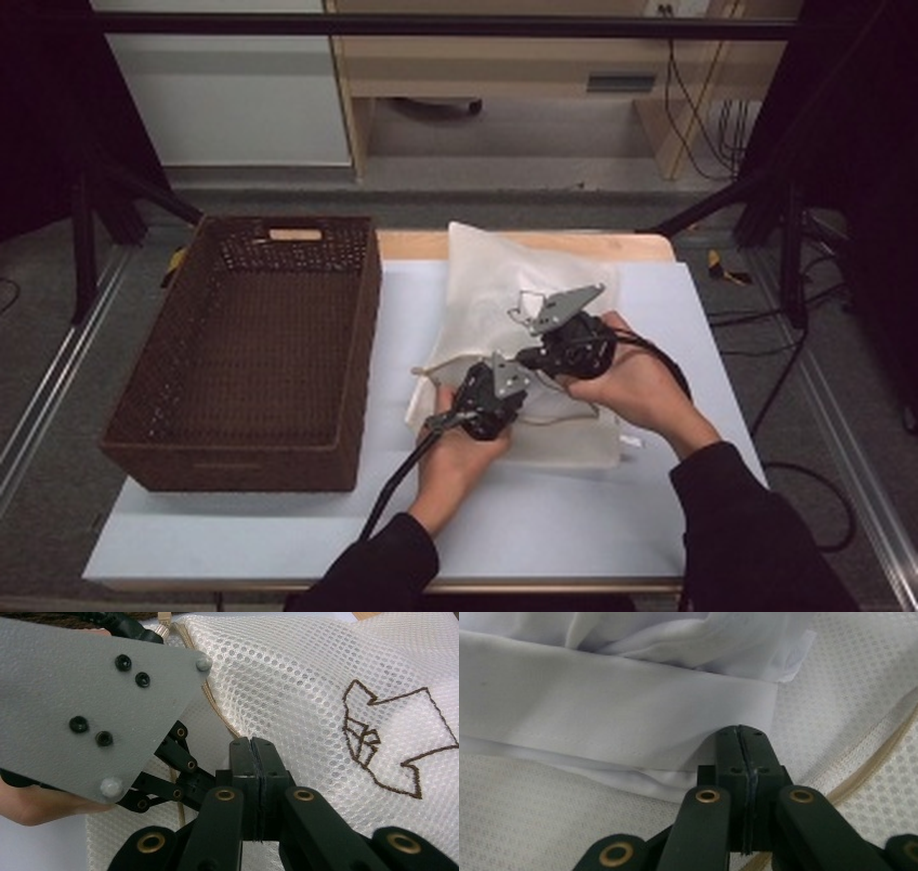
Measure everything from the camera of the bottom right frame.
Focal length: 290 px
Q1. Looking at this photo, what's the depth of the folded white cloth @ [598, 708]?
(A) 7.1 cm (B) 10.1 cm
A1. B

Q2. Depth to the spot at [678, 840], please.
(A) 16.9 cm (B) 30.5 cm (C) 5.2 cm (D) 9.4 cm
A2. C

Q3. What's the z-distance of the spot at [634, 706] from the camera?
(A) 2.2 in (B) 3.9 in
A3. B

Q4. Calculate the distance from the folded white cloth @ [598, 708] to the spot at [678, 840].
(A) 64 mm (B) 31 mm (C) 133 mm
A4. A

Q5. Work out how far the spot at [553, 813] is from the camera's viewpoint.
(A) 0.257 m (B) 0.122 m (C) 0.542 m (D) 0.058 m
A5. B

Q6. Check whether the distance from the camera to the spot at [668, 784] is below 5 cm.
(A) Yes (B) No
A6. B

